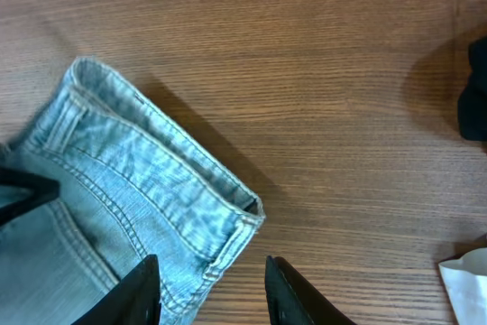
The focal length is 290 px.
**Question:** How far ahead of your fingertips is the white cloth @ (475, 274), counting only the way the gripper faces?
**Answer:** Roughly 8.0 cm.

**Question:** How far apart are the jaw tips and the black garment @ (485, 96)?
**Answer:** Roughly 21.5 cm.

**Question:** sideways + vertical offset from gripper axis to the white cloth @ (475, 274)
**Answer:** Right 17.8 cm; down 8.4 cm.

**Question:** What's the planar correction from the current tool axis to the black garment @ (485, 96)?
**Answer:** Right 17.5 cm; up 3.1 cm.

